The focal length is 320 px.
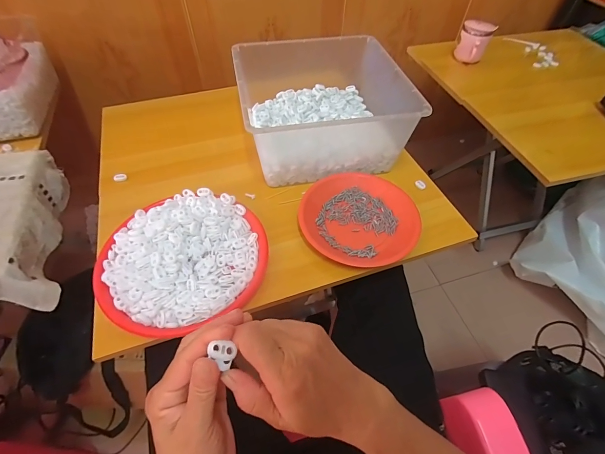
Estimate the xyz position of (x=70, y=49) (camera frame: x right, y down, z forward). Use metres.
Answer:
(-0.559, -0.427, 0.758)

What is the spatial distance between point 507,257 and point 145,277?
1.099m

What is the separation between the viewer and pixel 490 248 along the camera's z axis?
1.056 meters

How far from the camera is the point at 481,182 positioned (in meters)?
0.985

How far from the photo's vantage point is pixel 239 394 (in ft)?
0.755

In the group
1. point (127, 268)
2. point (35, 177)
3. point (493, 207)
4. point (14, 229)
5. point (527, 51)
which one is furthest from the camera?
point (493, 207)

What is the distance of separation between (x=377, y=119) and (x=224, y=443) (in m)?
0.505

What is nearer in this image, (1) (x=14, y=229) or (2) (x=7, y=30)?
(1) (x=14, y=229)

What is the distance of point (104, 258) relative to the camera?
450 mm

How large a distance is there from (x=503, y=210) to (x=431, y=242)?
746 millimetres

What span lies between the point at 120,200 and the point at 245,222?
237mm

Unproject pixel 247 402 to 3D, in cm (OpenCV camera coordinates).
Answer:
(-4.0, 12.8, 23.0)

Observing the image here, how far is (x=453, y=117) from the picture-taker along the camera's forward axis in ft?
3.333

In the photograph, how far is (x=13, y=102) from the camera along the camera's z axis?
57.5cm

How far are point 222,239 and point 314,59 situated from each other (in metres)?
0.459

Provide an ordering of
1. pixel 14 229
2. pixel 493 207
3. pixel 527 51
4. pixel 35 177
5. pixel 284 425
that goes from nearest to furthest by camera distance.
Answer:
pixel 284 425
pixel 14 229
pixel 35 177
pixel 527 51
pixel 493 207

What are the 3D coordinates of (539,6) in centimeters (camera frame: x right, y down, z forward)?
(77.4, -72.0, 102.9)

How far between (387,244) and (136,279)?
0.370m

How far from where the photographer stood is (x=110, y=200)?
0.551 meters

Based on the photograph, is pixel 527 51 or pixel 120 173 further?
pixel 527 51

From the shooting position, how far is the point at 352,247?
0.509m

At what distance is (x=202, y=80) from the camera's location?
0.918 metres
